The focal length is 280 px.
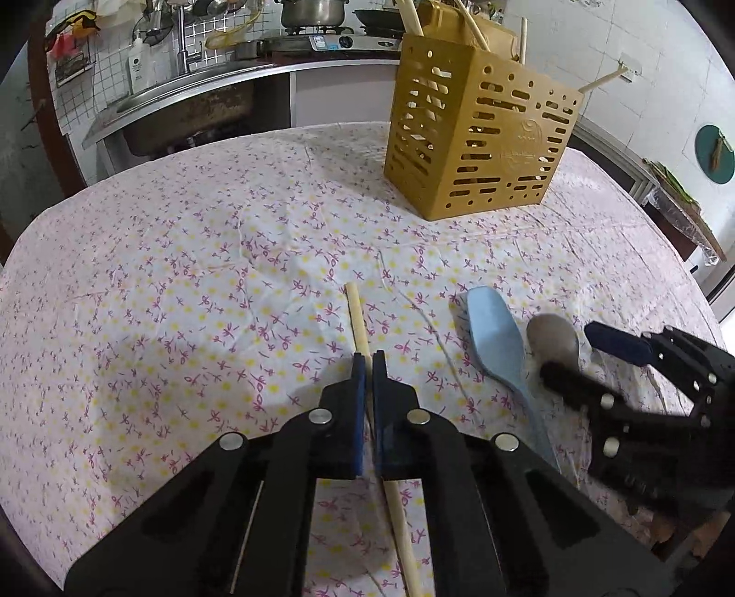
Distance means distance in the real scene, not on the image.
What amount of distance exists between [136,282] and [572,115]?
1.194 feet

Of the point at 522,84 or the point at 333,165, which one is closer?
the point at 522,84

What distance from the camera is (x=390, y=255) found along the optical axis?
17.4 centimetres

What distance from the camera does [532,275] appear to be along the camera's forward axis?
17.8 centimetres

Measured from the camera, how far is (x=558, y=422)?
0.12m

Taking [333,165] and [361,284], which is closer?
[361,284]

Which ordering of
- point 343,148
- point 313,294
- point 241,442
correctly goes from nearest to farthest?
point 241,442 < point 313,294 < point 343,148

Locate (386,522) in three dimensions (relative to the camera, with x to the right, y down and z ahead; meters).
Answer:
(0.008, 0.095, 0.088)

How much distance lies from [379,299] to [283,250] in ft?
0.22

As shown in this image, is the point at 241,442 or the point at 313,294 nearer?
the point at 241,442

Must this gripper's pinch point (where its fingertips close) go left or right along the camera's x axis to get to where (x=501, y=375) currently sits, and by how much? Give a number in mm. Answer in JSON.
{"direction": "right", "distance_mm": 69}

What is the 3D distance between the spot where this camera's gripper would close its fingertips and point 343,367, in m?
0.01

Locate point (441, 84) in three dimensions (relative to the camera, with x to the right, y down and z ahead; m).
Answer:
(0.046, -0.128, 0.136)

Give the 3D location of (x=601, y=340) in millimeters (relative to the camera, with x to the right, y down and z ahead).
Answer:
(156, 32, 139)

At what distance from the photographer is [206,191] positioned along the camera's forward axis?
0.651ft

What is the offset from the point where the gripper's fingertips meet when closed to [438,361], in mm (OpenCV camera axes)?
(36, -1, 5)

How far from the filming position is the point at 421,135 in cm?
17.4

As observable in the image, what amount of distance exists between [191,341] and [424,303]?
0.419 feet

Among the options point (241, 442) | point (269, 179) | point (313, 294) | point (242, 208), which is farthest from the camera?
point (269, 179)

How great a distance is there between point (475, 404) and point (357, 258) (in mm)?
105

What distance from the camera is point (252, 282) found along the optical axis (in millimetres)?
151

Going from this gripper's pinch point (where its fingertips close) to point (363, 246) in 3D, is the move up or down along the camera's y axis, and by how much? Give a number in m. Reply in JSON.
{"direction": "up", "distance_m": 0.064}

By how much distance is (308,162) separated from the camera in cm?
23.4

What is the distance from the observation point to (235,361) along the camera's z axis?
4.90 inches

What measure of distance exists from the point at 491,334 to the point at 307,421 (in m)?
0.11

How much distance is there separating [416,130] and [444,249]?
0.09 m

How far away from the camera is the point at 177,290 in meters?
0.14
